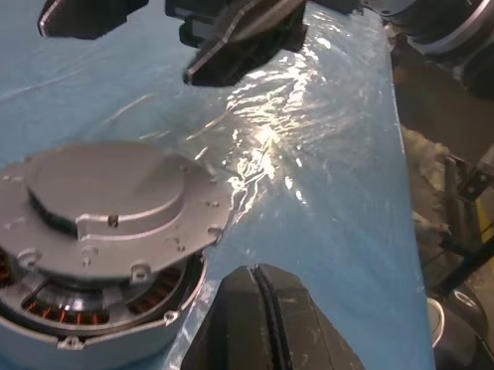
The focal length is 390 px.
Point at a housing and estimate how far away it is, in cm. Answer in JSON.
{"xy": [72, 329], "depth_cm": 12.0}
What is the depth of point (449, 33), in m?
0.28
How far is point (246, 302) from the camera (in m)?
0.08
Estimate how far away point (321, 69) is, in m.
0.47
